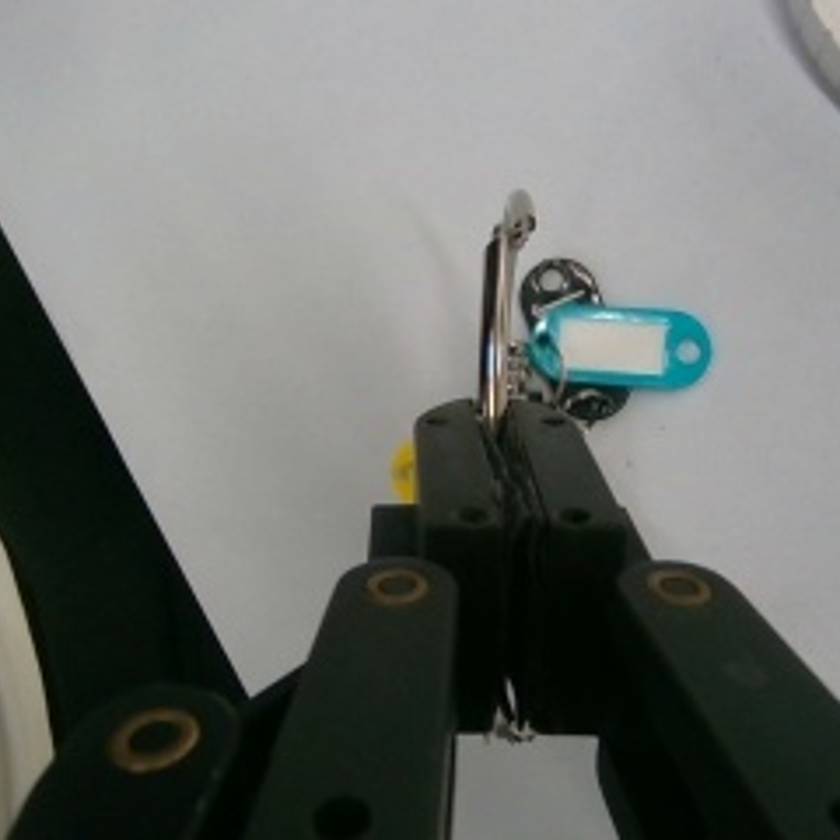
Input: Estimate the camera's range to the blue tag located at <635, 348>.
Output: approximately 0.209 m
Input: Planning a pinch grasp on the blue tag located at <635, 348>: how wide is it?
Output: approximately 0.020 m
Input: The blue tag located at <635, 348> — real length?
Output: approximately 0.048 m
